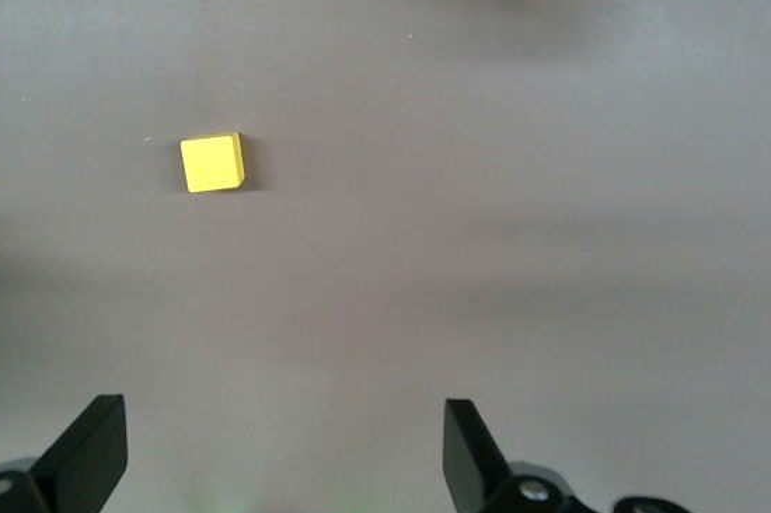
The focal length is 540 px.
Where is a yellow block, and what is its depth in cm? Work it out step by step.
Pixel: (212, 157)
Opposite edges: (184, 166), (241, 159)
Size in the image = √((241 - 184)² + (166 - 159)²) = 57 px
True size ≈ 5.5 cm
Distance from the camera = focal length × true size / size in the image = 540 × 5.5 / 57 = 52.1 cm
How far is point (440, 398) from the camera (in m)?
0.622
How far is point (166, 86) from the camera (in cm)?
54.4
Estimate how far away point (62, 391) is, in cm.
62.7
